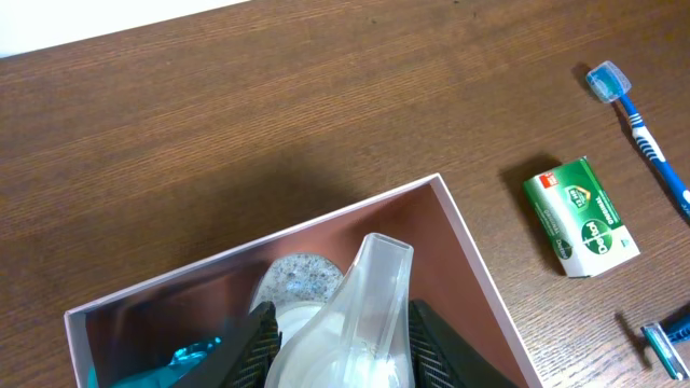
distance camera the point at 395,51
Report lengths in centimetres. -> 32.9
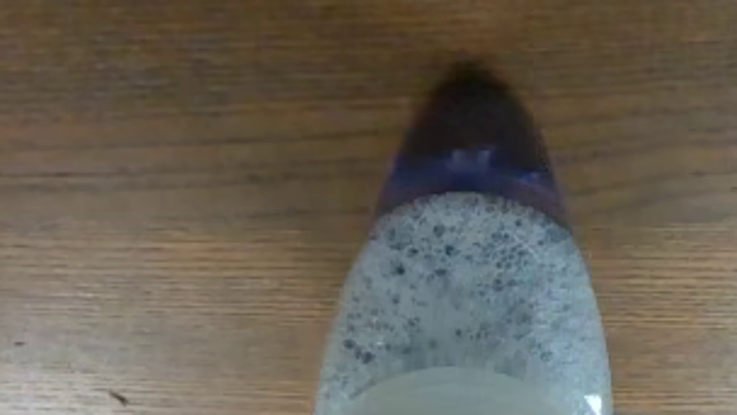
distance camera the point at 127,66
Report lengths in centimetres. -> 21.6
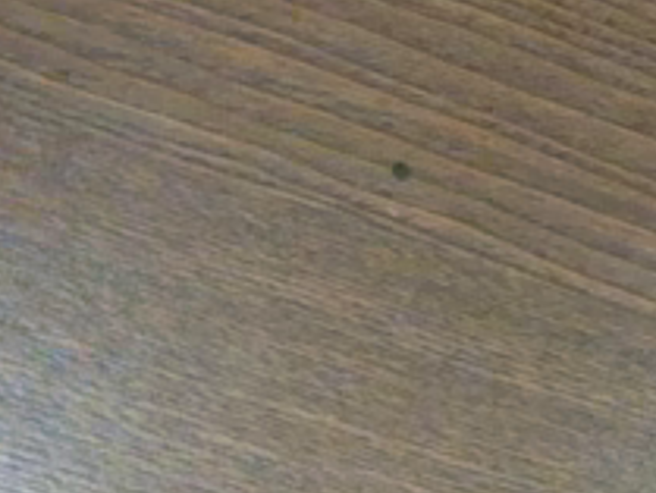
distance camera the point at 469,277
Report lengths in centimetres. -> 21.5
